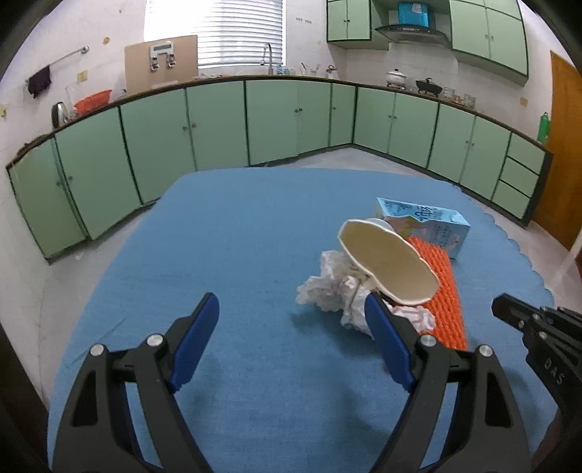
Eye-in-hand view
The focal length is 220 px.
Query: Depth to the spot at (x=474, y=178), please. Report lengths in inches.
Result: 58.8 in.
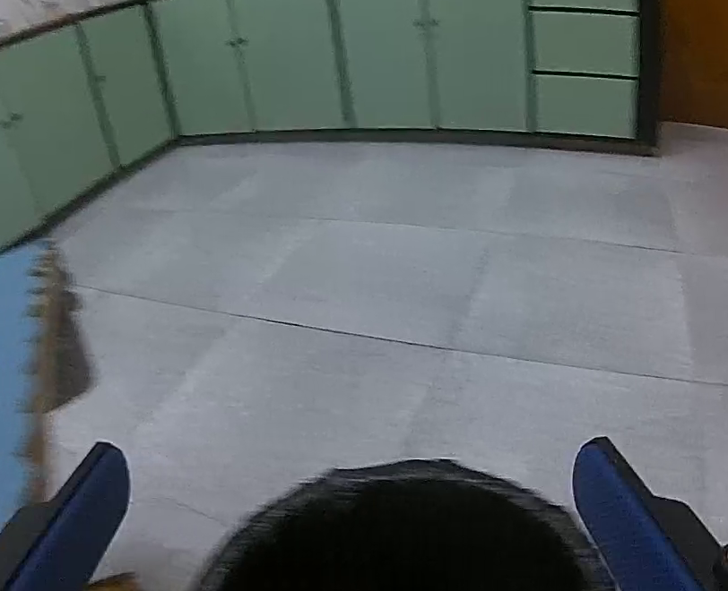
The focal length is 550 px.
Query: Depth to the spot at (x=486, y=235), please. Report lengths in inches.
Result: 56.2 in.
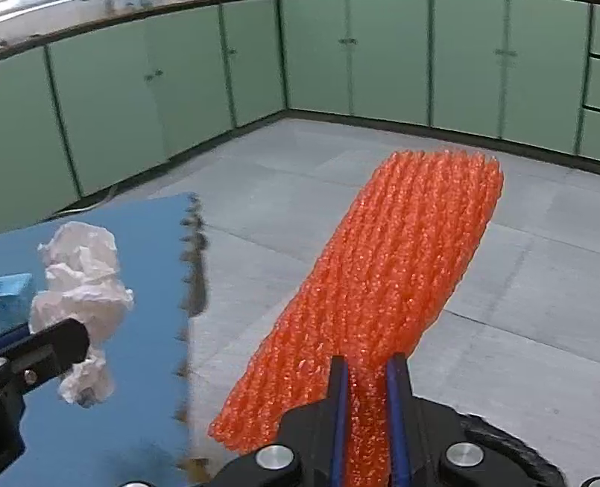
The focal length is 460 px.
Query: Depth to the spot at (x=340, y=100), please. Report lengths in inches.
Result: 96.3 in.
